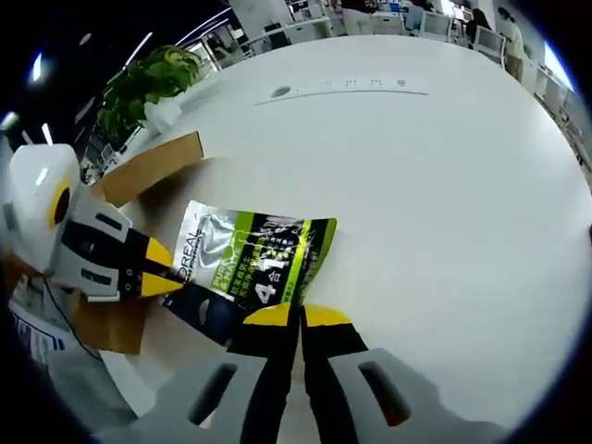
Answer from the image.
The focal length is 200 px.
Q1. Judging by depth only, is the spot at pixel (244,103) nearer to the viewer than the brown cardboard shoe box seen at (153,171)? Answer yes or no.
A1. No

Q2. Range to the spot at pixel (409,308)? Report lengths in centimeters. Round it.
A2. 10 cm.

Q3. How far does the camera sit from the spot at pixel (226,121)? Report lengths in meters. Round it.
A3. It's 0.31 m away.

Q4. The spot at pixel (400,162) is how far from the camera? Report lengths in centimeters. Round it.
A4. Its depth is about 16 cm.

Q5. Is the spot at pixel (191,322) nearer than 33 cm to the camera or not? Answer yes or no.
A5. Yes

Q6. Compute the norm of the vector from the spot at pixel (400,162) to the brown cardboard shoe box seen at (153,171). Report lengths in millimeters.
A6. approx 252 mm

